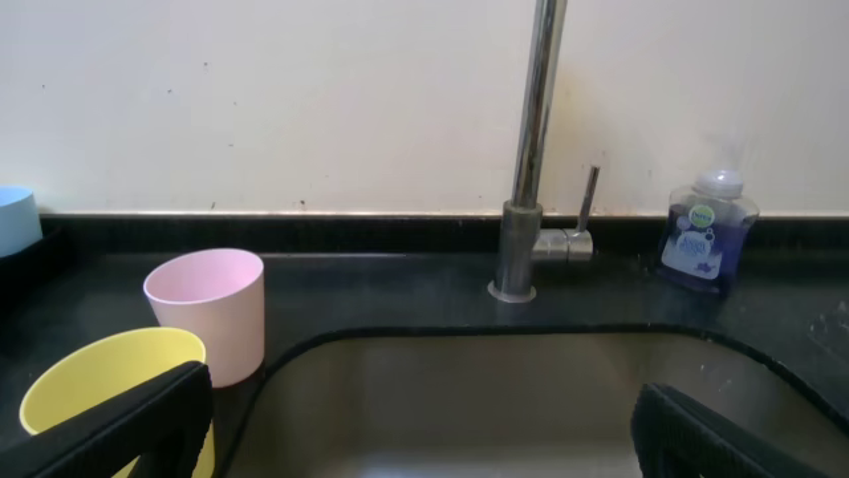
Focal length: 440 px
<question>If this photo were flipped left-to-right, on which side would the yellow cup @ (x=125, y=359) appear, left or right?</question>
<answer>Right.</answer>
<question>Which side of the image has the soap bottle @ (x=711, y=219) in it, left or right?</question>
<answer>Right.</answer>
<question>If the robot visits the soap bottle @ (x=711, y=219) first and then the yellow cup @ (x=125, y=359), which way does it travel between them, left or right?</question>
<answer>Left.</answer>
<question>Sliding the pink cup @ (x=183, y=284) straight sideways in the image until it meets the faucet @ (x=528, y=244), which direction would it travel: left or right?</question>
<answer>Right.</answer>
<question>Suppose something hits the pink cup @ (x=183, y=284) on the side opposite the faucet @ (x=528, y=244). Does the pink cup @ (x=183, y=284) move left or right in the image?</question>
<answer>Right.</answer>
<question>First claim: the yellow cup @ (x=125, y=359) is not nearer the camera than the faucet @ (x=528, y=244). Second claim: the faucet @ (x=528, y=244) is not nearer the camera than the yellow cup @ (x=125, y=359). Which is mistaken, the first claim or the second claim?</question>
<answer>The first claim.</answer>
